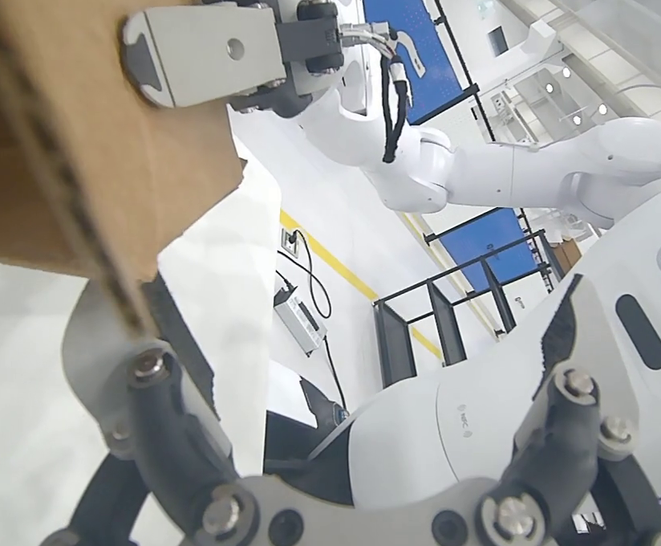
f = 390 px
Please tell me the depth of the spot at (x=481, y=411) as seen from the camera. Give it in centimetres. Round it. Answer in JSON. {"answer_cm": 44}
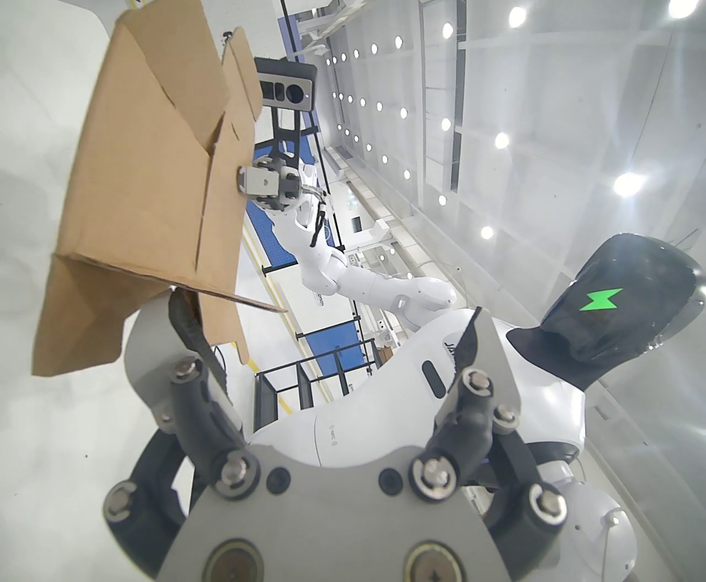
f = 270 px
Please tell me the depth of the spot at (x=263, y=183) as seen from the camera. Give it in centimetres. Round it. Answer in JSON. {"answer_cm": 22}
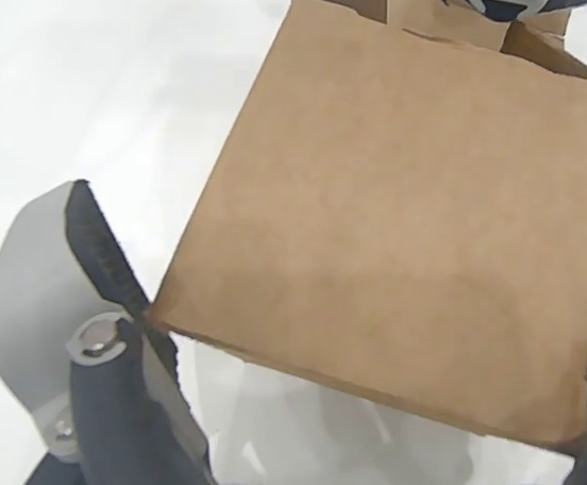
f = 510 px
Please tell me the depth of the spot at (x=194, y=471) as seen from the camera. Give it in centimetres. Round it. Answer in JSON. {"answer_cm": 8}
